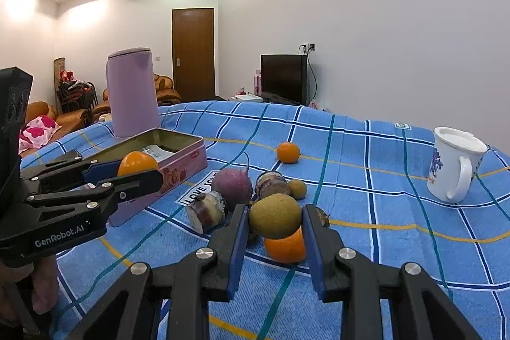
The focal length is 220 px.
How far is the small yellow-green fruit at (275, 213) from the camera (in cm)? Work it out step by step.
True span ≈ 2.4 cm
Endpoints: (275, 193), (275, 239)
Apparent span = 239 - 193 = 46 px
Distance = focal length × true span / apparent span = 220 × 2.4 / 46 = 11.5 cm
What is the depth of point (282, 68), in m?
2.04
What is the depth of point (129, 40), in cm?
322.1
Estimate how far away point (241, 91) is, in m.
2.78
